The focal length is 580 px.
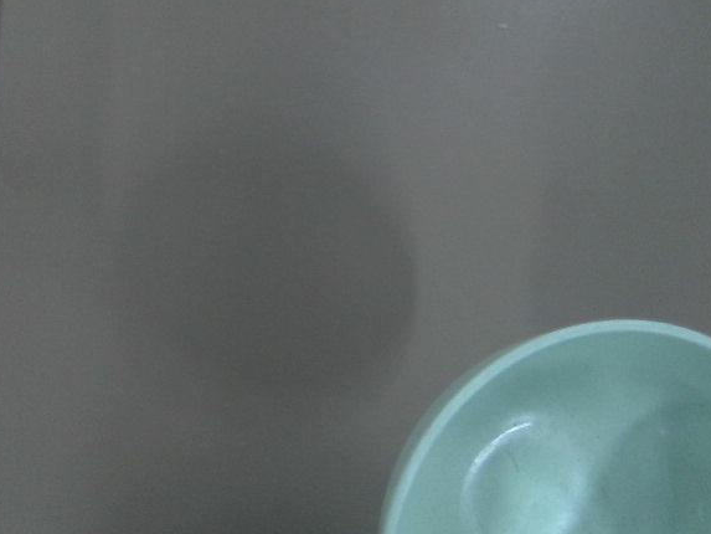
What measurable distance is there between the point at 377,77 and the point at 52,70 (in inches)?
6.54

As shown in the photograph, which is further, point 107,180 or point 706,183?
point 706,183

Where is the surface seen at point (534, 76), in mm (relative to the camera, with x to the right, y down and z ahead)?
(104, -111, 339)

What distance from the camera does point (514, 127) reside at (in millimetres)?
337

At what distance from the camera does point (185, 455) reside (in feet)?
1.002

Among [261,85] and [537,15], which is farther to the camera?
[537,15]

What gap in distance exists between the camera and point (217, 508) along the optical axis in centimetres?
31.1

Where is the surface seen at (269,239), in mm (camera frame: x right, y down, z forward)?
(-46, -15, 310)

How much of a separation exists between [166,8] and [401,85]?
12.9 centimetres

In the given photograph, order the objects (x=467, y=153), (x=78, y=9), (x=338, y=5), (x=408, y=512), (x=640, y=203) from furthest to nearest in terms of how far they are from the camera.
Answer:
(x=640, y=203)
(x=467, y=153)
(x=338, y=5)
(x=78, y=9)
(x=408, y=512)

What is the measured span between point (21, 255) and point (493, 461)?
0.240 m

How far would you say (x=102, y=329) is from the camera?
0.293 metres

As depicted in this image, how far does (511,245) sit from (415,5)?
14.6cm

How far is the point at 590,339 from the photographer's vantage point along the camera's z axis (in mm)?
188

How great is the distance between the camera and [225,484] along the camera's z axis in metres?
0.311

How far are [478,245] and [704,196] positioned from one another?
156 mm

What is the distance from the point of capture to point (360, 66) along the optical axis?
316 millimetres

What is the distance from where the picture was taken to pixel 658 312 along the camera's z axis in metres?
0.364

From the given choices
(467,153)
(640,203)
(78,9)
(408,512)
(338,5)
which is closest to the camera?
(408,512)

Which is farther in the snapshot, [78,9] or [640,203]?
[640,203]

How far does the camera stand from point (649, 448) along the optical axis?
202 millimetres

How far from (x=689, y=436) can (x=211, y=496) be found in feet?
0.758

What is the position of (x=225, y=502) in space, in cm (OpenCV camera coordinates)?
(-7.1, 12.8, 31.2)
